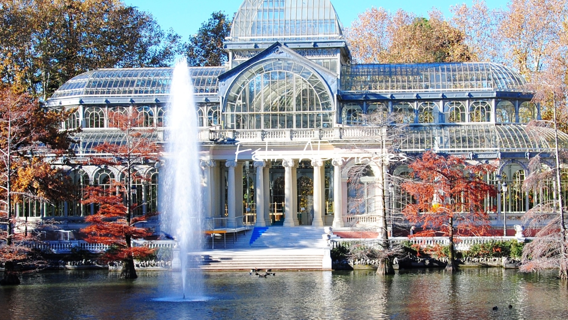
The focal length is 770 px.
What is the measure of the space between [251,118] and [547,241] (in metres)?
22.0

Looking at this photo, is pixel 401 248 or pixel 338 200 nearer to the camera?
pixel 401 248

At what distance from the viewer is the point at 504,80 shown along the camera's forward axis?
5073cm

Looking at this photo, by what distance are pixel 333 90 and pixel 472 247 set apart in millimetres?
14275

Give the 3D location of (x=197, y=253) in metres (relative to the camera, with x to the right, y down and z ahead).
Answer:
(-4.35, 4.73, 39.18)

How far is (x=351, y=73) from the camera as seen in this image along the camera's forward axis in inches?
2059

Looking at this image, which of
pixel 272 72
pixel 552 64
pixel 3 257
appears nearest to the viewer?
pixel 3 257

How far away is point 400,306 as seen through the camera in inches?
1083

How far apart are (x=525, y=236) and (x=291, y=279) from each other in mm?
14265

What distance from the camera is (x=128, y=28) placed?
6692cm

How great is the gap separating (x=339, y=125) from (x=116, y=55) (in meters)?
27.4

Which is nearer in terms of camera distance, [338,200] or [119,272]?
[119,272]

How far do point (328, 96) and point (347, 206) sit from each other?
7.10 meters

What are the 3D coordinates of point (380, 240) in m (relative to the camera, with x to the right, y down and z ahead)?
(4.89, 4.07, 38.94)

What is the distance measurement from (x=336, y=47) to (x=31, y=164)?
22.1 metres

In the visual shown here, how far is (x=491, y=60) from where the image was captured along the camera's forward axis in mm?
67534

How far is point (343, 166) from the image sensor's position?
47.6 metres

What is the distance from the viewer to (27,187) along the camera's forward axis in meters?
39.3

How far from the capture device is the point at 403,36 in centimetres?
7032

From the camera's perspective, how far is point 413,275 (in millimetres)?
36420

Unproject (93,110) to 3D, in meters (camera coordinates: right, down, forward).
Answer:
(-13.04, -3.40, 53.23)

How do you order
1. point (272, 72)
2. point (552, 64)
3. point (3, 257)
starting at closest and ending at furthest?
point (3, 257) → point (552, 64) → point (272, 72)

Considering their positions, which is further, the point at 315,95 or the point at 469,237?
the point at 315,95
